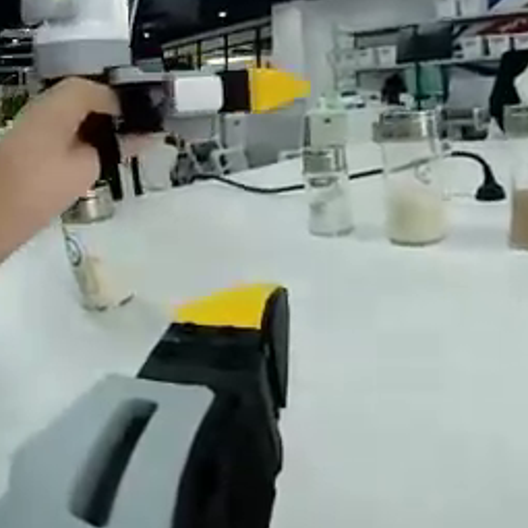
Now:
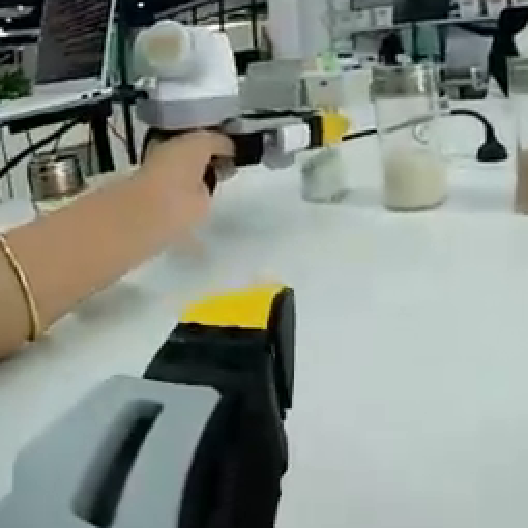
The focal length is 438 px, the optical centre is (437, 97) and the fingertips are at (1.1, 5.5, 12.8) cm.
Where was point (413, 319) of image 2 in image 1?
[415, 339]
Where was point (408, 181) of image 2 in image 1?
[411, 217]
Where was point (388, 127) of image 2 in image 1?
[393, 167]
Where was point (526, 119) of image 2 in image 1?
[521, 161]
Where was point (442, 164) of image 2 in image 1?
[443, 203]
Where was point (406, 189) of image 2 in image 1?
[409, 224]
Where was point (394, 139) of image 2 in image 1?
[398, 179]
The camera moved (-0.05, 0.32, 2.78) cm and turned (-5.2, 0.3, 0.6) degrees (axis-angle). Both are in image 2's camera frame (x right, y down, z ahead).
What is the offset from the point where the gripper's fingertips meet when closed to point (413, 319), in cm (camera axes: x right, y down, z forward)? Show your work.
In image 1: (415, 339)
Lens distortion: too large to triangulate
Depth by eye ≈ 20.3 cm
Right of the camera ≈ -1.2 cm
Down from the camera ≈ 11.4 cm
Offset = (right, down, depth) - fingertips = (-1.2, 11.4, 20.3) - (1.1, 5.5, 12.8) = (-2.3, 5.9, 7.5) cm
Would closing now pinch that exact spot? no
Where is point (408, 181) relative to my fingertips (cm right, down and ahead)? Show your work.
In image 1: (411, 217)
Lens distortion: small
With the camera's turn undone = (411, 217) rotated by (5.2, -0.3, -0.6) degrees = (410, 175)
Disparity in y = 175 - 181 = -6 px, too small to triangulate
Depth by eye ≈ 35.7 cm
Right of the camera = (x - centre x) · depth / focal length = (408 - 437) · 35.7 / 438 = -2.4 cm
Down from the camera = (y - centre y) · depth / focal length = (181 - 97) · 35.7 / 438 = 6.8 cm
Offset = (right, down, depth) - fingertips = (-2.4, 6.8, 35.7) - (1.1, 5.5, 12.8) = (-3.5, 1.3, 22.9) cm
Would closing now pinch that exact spot? no
